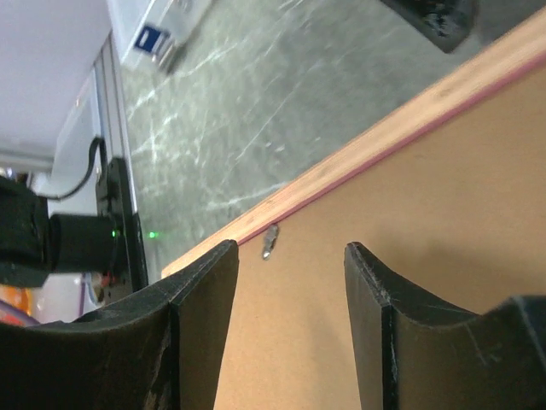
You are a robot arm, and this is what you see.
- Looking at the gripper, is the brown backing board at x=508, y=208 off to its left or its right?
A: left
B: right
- B: right
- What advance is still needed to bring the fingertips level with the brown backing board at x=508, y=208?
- 0.009 m
